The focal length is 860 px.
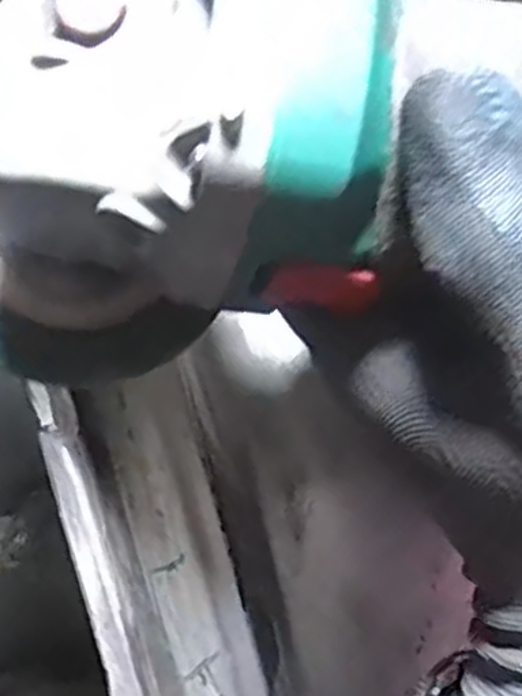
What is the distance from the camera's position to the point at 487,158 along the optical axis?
7.04 inches

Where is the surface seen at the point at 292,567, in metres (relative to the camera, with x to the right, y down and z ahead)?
(0.011, 0.078, 0.298)

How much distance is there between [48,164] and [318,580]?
174 mm

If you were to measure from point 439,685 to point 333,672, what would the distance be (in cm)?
6.1

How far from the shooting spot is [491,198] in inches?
7.04

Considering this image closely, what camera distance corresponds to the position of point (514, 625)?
0.708 feet

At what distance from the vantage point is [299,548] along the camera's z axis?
30.0 centimetres

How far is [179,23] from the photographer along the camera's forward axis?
7.82 inches

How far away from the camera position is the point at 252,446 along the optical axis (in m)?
0.304

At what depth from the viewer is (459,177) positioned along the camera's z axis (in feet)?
0.591

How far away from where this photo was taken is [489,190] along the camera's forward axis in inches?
7.04

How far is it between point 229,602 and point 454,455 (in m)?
0.105

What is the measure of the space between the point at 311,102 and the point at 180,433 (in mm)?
127

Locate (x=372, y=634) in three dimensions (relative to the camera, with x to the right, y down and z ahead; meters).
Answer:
(0.041, 0.104, 0.305)

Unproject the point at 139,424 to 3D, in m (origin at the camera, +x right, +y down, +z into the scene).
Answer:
(-0.039, 0.025, 0.276)

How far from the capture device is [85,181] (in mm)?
194
